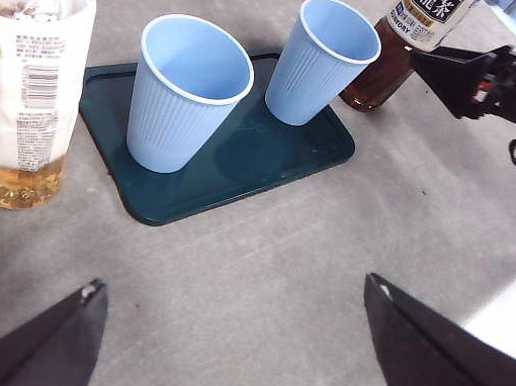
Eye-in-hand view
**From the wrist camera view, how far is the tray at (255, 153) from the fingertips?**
328 mm

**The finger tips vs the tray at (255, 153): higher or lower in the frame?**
lower

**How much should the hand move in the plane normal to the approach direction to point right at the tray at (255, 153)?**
17 mm right; 61 mm down

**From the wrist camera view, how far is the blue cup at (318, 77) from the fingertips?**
332 mm

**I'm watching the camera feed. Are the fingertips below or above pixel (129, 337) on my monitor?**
above

